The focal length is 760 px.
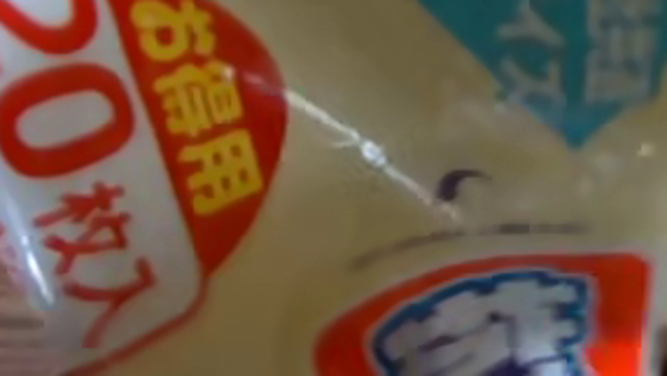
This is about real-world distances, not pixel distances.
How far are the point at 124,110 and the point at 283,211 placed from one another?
2.7cm

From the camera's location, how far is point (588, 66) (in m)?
0.102

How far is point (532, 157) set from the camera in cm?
10.8

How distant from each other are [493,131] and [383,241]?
2.3 centimetres

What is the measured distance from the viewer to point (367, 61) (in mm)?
106

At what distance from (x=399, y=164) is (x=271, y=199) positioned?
0.063 feet

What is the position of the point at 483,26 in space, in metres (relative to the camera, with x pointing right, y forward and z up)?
(0.021, 0.102, 0.022)

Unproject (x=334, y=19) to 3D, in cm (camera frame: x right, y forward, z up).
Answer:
(0.0, 10.5, 2.4)

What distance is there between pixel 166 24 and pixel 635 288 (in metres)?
0.078

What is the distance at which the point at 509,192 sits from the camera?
0.360 ft

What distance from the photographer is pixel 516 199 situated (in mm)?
110

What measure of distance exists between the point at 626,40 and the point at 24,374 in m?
0.116

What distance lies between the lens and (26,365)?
0.143 metres

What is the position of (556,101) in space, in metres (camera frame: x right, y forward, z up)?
(0.032, 0.105, 0.012)

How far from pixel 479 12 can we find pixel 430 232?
0.108 ft

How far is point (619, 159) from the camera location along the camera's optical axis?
0.350ft

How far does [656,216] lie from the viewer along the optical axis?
10.8 cm

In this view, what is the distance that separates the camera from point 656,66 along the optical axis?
0.331ft
